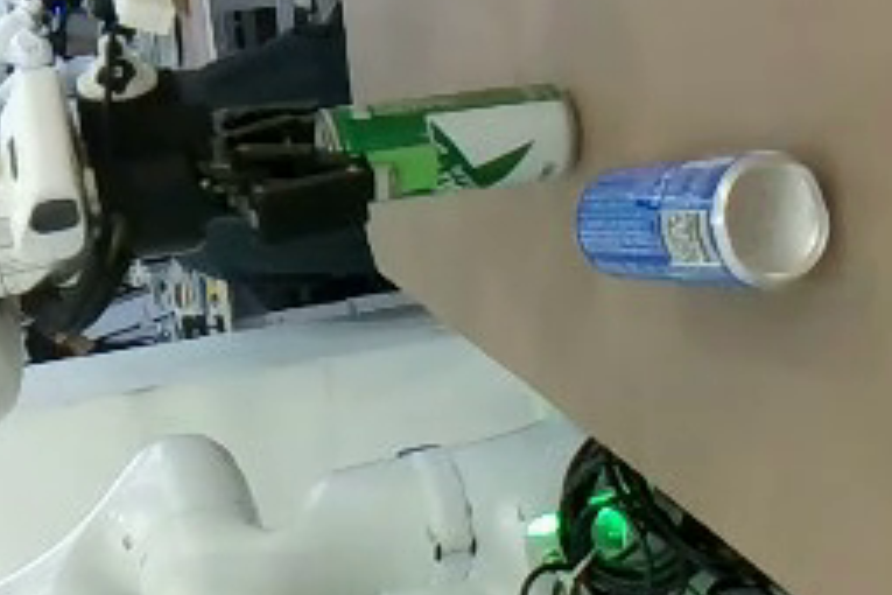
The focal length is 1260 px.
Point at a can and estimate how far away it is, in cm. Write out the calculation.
Location: (743, 218)
Opposite edges: (703, 162), (703, 281)
Size in pixels = 281 - 162 = 119 px
True size: about 4.6 cm
Depth = focal length * true size / size in pixels = 1260 * 4.6 / 119 = 48.7 cm
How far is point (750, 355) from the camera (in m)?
0.532
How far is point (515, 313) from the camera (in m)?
0.807
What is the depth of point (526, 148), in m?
0.653
